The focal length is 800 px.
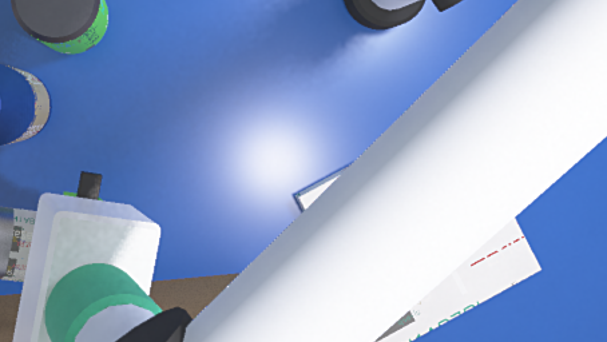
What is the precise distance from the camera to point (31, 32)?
559mm

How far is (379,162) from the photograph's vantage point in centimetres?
21.6

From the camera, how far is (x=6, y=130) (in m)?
0.553

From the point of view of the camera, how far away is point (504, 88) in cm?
20.3

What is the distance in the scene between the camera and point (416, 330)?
737 millimetres

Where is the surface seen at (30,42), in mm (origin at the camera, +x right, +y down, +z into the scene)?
(-240, -113, 673)

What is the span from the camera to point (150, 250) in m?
0.376

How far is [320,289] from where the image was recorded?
218 millimetres

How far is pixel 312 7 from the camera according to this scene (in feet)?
2.356

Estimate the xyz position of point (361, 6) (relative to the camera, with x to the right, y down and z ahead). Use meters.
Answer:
(0.050, -0.142, 0.691)

